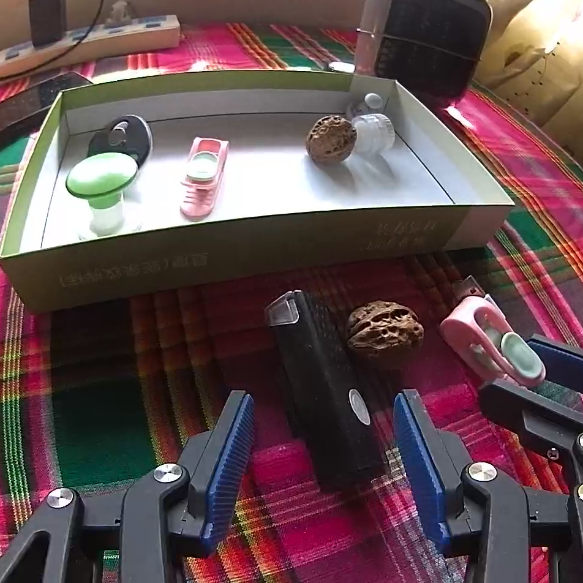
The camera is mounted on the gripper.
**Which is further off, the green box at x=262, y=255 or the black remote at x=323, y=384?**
green box

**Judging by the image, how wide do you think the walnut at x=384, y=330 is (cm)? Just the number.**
2.6

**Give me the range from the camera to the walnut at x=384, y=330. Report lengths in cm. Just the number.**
13.2

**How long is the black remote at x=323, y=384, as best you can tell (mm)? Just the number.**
66

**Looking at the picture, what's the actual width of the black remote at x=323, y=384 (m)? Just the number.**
0.023

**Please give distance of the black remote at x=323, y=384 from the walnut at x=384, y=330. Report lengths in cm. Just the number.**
3.2

